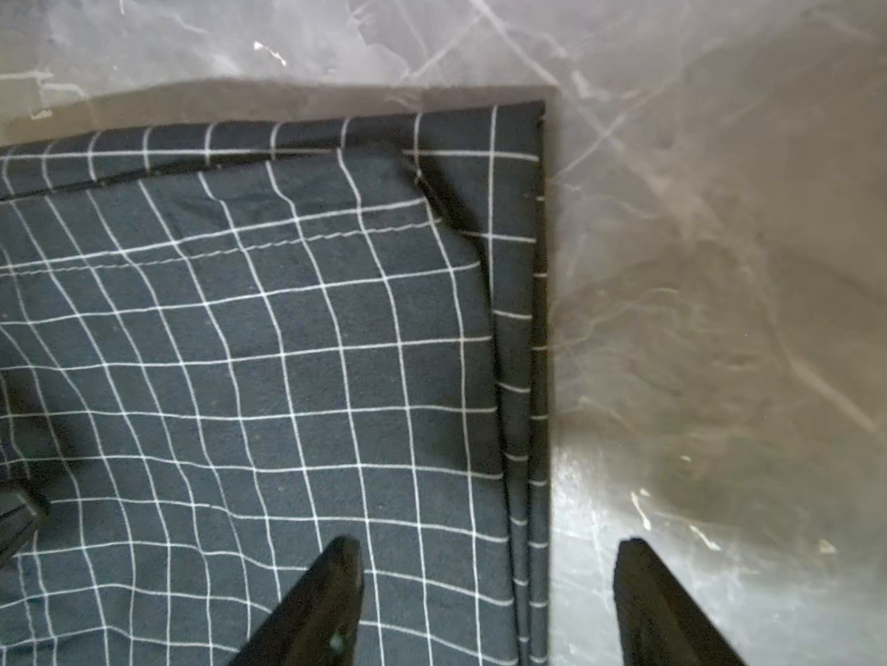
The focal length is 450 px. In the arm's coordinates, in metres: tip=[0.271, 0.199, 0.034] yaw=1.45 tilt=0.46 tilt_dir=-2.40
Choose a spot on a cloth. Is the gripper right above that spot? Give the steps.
Cloth: at (242, 340)
Spot straight below the gripper: (514, 495)
Gap right in the image ≈ -0.078 m
Gap up in the image ≈ 0.035 m
Image right, in the arm's axes = (cos(yaw), sin(yaw)) = (cos(1.45), sin(1.45)) = (0.121, 0.993)
Image up, in the arm's axes = (-sin(yaw), cos(yaw)) = (-0.993, 0.121)
Move = gap right * image right + gap up * image up = -0.078 * (0.121, 0.993) + 0.035 * (-0.993, 0.121) = (-0.044, -0.073) m
New position = tip + move = (0.271, 0.199) + (-0.044, -0.073) = (0.227, 0.126) m
Length of the move = sqrt((-0.044)^2 + (-0.073)^2) = 0.085 m
Lined up (within 0.02 m)? 0.085 >= 0.02, so no
